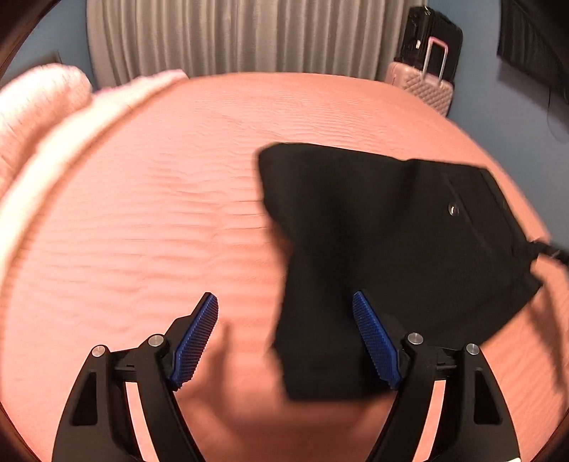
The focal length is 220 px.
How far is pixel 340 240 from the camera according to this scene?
16.2cm

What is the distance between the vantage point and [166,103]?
1.547 ft

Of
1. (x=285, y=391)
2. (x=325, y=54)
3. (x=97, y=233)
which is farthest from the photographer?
(x=325, y=54)

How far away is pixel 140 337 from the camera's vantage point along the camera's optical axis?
0.126m

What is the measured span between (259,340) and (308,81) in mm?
815

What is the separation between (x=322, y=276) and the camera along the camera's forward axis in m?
0.143

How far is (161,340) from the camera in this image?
67mm

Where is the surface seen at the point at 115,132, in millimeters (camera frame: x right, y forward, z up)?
(-412, 365, 256)

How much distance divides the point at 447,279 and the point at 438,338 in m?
0.055

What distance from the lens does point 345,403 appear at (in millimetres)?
108

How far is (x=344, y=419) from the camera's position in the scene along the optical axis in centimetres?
10.1

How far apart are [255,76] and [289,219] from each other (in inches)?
31.24

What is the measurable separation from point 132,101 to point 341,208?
680mm

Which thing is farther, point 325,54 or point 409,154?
point 325,54

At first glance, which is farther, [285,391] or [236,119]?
[236,119]

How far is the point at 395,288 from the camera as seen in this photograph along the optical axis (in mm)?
146

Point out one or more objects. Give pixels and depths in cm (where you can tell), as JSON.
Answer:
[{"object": "pink suitcase", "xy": [423, 85], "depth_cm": 84.3}, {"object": "salmon bedspread", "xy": [142, 231], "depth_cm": 18.8}, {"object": "grey curtain", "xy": [230, 36]}]

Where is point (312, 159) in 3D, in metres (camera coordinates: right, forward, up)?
(0.026, 0.206, 0.077)
